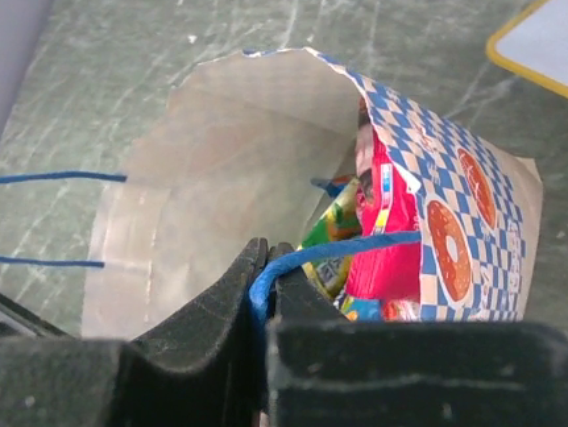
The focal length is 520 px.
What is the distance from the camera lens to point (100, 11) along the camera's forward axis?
0.794 metres

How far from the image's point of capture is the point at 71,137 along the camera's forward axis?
770mm

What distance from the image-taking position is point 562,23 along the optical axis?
1.299ft

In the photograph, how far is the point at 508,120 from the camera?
499mm

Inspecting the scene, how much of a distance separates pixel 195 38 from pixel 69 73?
240mm

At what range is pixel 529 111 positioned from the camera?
492mm

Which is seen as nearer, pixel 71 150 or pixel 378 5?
pixel 378 5

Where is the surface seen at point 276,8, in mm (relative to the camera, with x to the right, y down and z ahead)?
(-10, -261, 646)

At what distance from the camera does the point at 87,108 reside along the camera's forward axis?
766 millimetres

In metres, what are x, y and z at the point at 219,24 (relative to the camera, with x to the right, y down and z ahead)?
(-0.087, -0.254, 0.683)

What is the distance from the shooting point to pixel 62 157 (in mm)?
771

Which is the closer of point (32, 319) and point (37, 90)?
point (32, 319)

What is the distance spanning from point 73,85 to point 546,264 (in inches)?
27.35

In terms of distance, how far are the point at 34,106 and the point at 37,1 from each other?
0.633 ft

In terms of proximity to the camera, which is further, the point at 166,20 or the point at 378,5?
the point at 166,20

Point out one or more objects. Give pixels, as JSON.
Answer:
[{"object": "thin blue cord handle", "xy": [320, 252]}]

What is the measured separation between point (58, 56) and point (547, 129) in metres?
0.720

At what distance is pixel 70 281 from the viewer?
2.356 ft
